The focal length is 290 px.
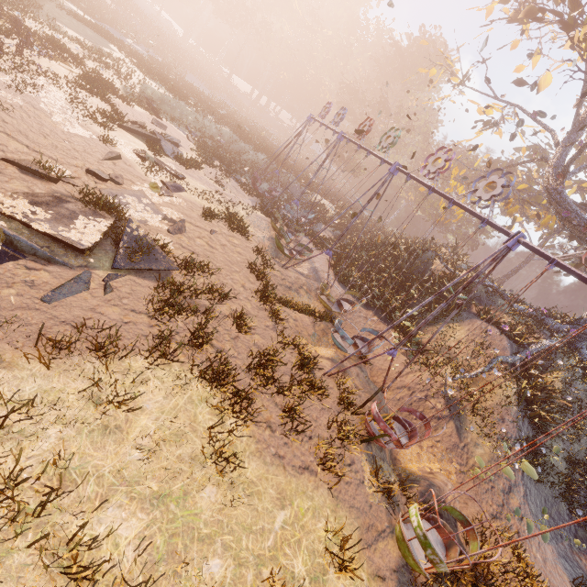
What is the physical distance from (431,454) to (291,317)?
6.85m

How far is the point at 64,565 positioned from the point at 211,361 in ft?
11.5

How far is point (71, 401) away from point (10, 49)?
54.9ft

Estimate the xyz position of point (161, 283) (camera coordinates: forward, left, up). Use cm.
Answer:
(746, 335, 24)

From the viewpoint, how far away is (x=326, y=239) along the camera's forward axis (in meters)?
21.8

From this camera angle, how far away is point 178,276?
8.37 m

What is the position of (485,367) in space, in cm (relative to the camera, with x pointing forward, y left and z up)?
(1286, -842, -323)

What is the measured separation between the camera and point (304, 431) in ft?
21.7

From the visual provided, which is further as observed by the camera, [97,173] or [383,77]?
[383,77]

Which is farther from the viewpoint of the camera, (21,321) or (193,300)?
(193,300)

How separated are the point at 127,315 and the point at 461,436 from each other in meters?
11.9

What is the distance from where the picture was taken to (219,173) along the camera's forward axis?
18.9m

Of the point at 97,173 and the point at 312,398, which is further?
the point at 97,173

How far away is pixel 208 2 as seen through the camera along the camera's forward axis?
58812 millimetres

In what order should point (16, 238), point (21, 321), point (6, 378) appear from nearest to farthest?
point (6, 378) → point (21, 321) → point (16, 238)

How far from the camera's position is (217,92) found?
52719 mm

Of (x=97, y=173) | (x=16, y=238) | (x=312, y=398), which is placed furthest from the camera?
(x=97, y=173)

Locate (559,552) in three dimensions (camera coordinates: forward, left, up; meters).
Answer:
(10.19, -9.25, -8.99)

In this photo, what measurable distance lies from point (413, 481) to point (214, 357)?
6681 millimetres

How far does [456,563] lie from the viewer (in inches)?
244

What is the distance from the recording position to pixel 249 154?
26438 mm

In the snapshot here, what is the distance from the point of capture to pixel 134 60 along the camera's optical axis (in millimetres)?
26078

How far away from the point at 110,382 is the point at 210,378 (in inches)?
72.0
